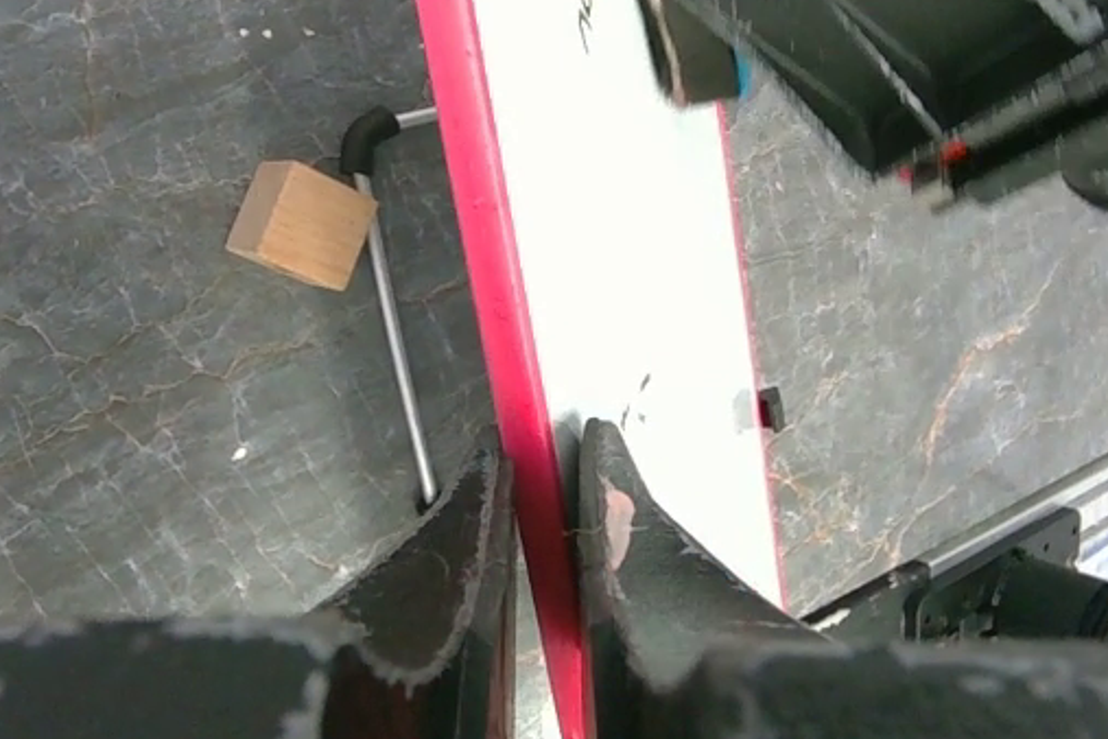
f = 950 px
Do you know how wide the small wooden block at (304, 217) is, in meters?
About 0.037 m.

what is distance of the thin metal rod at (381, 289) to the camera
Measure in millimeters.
About 321 mm from the camera.

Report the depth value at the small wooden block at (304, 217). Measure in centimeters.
Roughly 27.5 cm from the viewpoint.

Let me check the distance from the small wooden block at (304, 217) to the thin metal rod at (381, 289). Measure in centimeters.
Somewhere around 5.2 cm.

